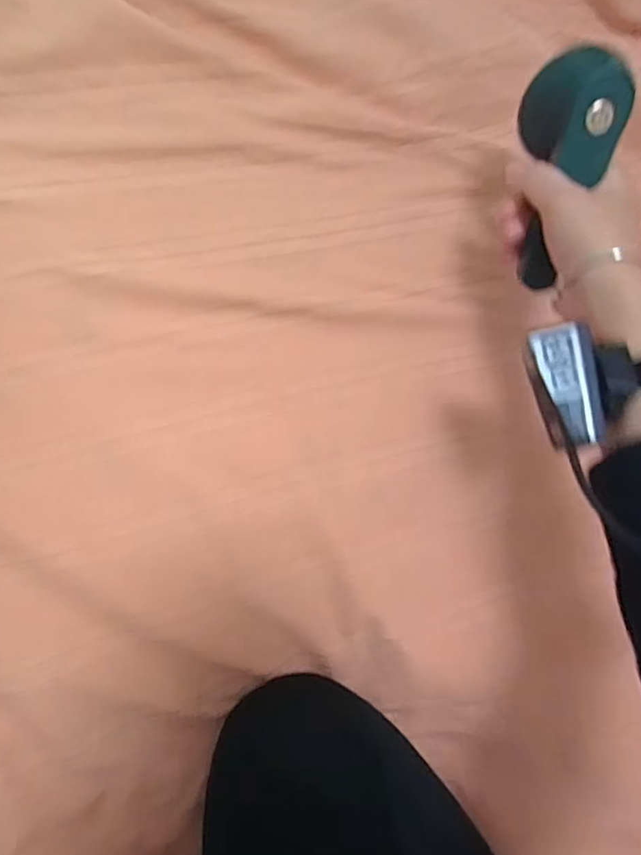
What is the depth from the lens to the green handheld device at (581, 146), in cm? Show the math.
Edges: (620, 55), (522, 284)
Physical span across the line of sight: about 17.1 cm
Span in the image = sqrt((620 - 522)^2 + (284 - 55)^2) = 249 px
Focal length: about 520 px
Depth = focal length * physical span / span in the image = 520 * 17.1 / 249 = 35.7 cm
